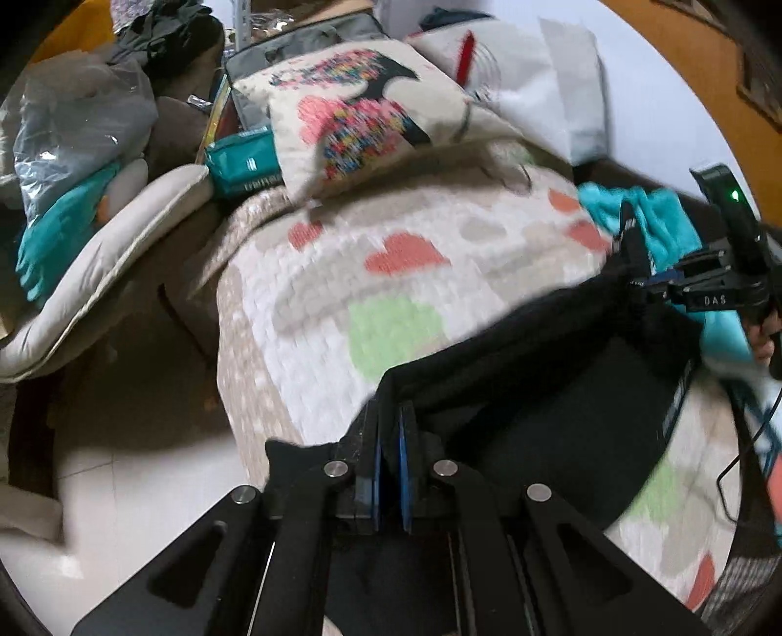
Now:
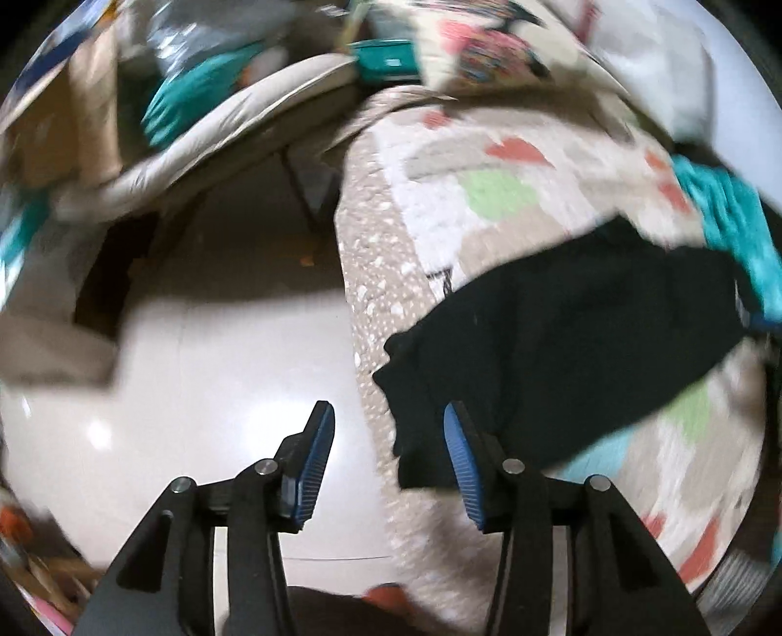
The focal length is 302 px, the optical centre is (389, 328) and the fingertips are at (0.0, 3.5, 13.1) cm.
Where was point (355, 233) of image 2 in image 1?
[238, 414]
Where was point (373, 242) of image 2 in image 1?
[258, 431]
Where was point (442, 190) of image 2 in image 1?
[320, 346]
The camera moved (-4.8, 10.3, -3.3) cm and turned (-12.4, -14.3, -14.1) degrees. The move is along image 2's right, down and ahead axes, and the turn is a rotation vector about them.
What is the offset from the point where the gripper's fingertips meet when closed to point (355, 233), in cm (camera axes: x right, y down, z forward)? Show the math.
Match in image 1: (238, 414)
Lens distortion: too large to triangulate
Depth by eye ≈ 33.9 cm
Right of the camera ≈ -4.0 cm
Down from the camera ≈ -11.2 cm
Offset = (right, down, depth) − fingertips = (-4.0, -11.2, 33.9) − (0.0, 3.5, 13.1) = (-4.0, -14.7, 20.8) cm
Between the fingers? no
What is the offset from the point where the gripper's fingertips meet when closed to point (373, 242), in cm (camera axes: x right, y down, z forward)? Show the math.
Match in image 1: (258, 431)
Lens distortion: too large to triangulate
Depth by eye ≈ 30.8 cm
Right of the camera ≈ -1.7 cm
Down from the camera ≈ -9.0 cm
Offset = (right, down, depth) − fingertips = (-1.7, -9.0, 30.8) − (0.0, 3.5, 13.1) = (-1.7, -12.5, 17.7) cm
Between the fingers? no
